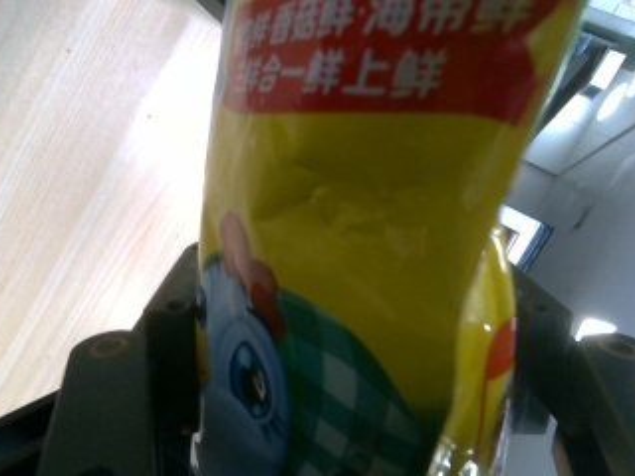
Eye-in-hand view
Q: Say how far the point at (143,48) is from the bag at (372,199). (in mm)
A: Straight line: 202 millimeters.
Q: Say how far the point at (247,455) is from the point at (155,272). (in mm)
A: Straight line: 301 millimeters.
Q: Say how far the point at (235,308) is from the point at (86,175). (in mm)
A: Straight line: 193 millimeters.
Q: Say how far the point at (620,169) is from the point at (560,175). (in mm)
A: Straight line: 392 millimeters.
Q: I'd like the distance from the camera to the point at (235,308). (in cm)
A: Looks like 6.3 centimeters.
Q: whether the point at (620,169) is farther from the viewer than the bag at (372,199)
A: yes
